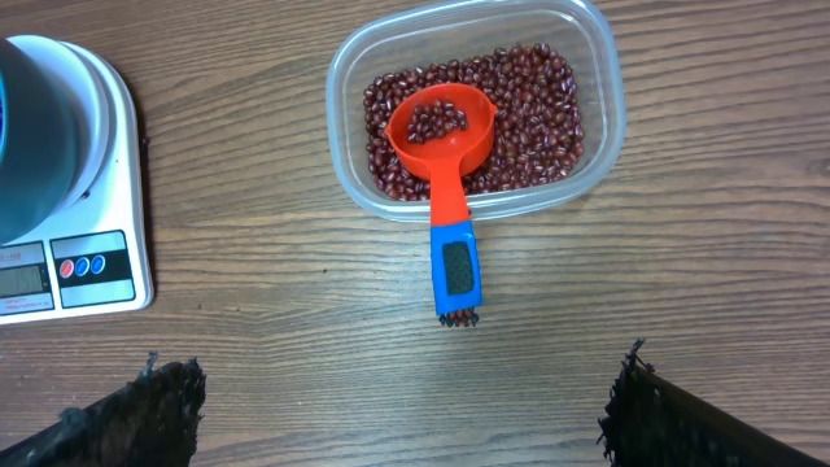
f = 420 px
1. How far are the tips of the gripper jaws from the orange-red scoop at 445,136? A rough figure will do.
21 cm
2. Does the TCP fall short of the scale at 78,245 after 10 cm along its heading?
Yes
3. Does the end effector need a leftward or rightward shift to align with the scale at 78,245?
Left
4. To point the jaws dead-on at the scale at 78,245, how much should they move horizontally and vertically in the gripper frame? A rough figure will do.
Left: 26 cm; down: 7 cm
